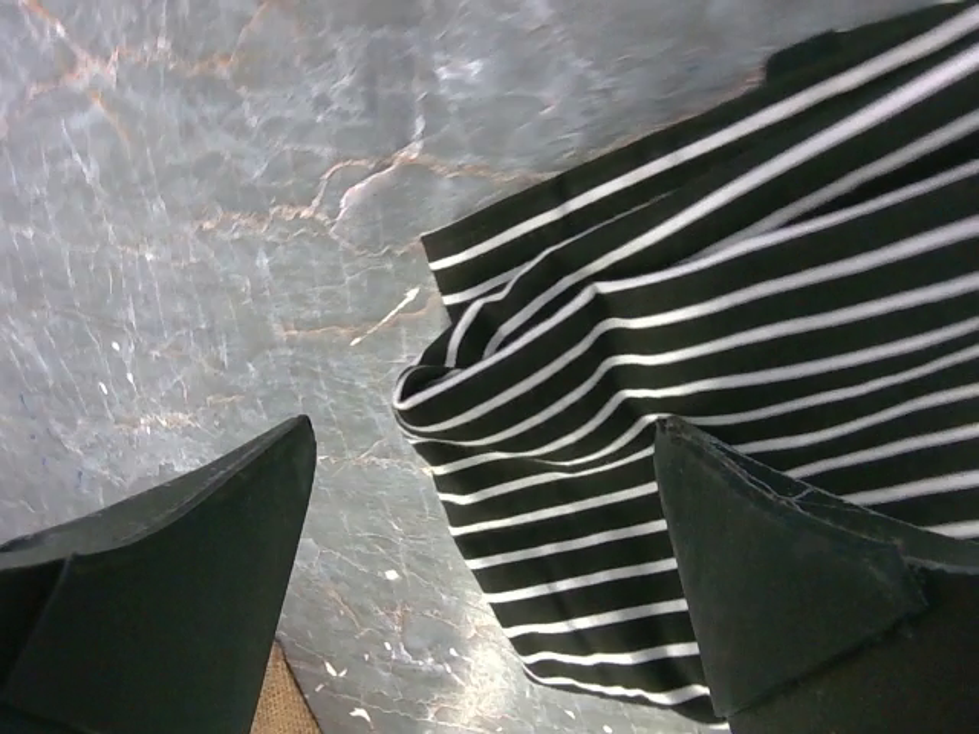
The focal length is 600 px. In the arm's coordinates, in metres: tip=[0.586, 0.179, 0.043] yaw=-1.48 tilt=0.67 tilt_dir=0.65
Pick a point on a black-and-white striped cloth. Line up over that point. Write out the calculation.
Black-and-white striped cloth: at (689, 352)
Where the gripper would land: (488, 429)
Error right in the picture ≈ 0.045 m
Error up in the picture ≈ 0.024 m
Picture right, in the arm's axes = (cos(yaw), sin(yaw)) = (cos(-1.48), sin(-1.48)) = (0.091, -0.996)
Picture up, in the arm's axes = (-sin(yaw), cos(yaw)) = (0.996, 0.091)
Move = error right · picture right + error up · picture up = 0.045 · (0.091, -0.996) + 0.024 · (0.996, 0.091) = (0.028, -0.043) m
New position = tip + move = (0.586, 0.179) + (0.028, -0.043) = (0.614, 0.136) m
Distance to move = √(0.028² + (-0.043)²) = 0.051 m
Lined up already (within 0.02 m)? 0.051 ≥ 0.02, so no
